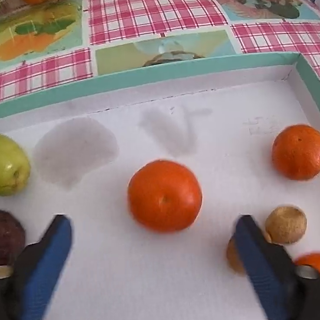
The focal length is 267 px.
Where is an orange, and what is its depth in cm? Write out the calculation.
Pixel: (165, 196)
Edges: (127, 196), (202, 196)
Apparent span = 202 - 127 = 75 px
Real span ~ 3.8 cm
Depth = focal length * real span / apparent span = 267 * 3.8 / 75 = 13.5 cm
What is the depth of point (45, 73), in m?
0.20
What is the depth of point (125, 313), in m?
0.13
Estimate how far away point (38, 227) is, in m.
0.15
